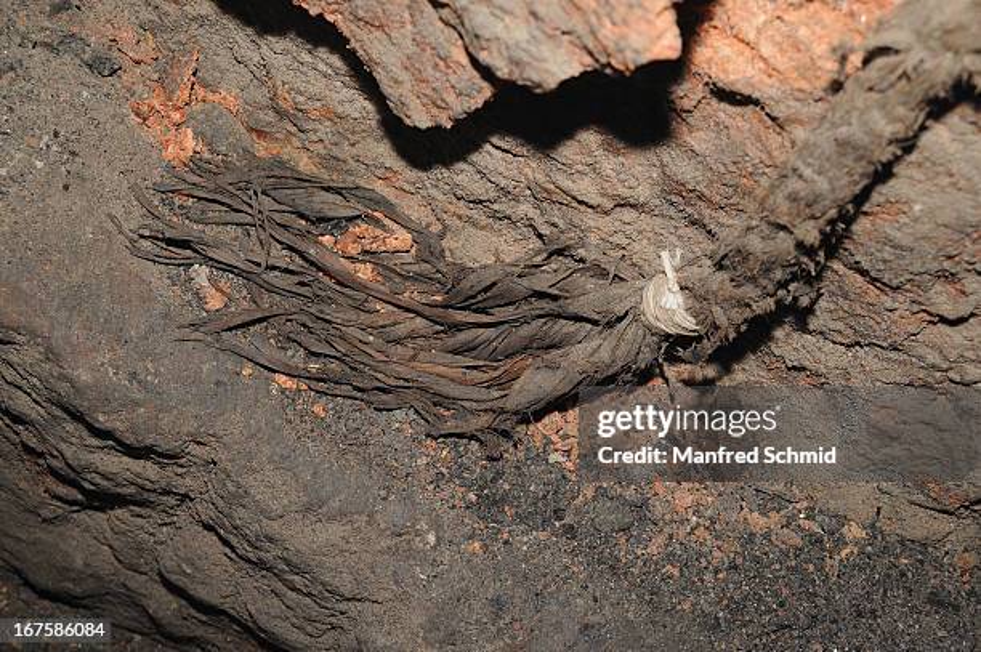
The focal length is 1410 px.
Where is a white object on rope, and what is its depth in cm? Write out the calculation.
Position in the image: (667, 301)
Edge pixels: (661, 252), (672, 334)
Size in pixels = √((672 − 661)² + (334 − 252)²) = 83 px
True size ≈ 4.3 cm
Depth = focal length × true size ÷ size in pixels = 1410 × 4.3 ÷ 83 = 73.0 cm
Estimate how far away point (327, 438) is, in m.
0.802
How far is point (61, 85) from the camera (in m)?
0.784
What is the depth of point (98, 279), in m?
0.781
